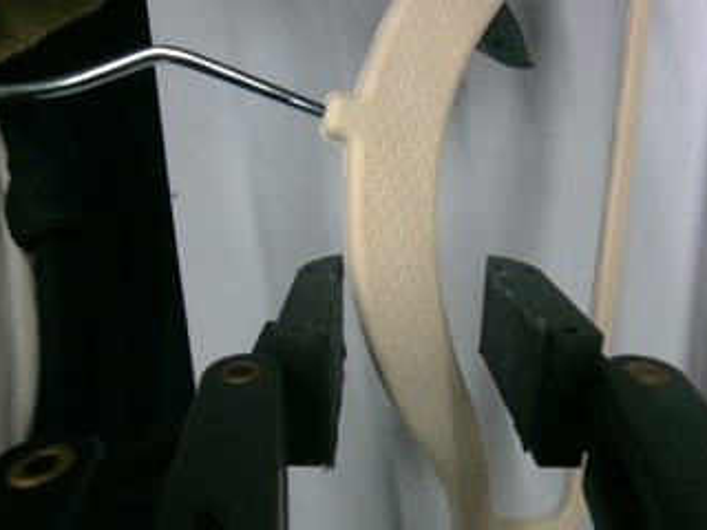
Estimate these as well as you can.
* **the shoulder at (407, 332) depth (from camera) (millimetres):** 78
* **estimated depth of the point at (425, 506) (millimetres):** 135
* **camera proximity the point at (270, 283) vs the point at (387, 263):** point at (387, 263)
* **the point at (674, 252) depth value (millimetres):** 136
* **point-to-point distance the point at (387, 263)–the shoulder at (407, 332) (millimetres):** 12
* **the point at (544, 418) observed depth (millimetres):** 71
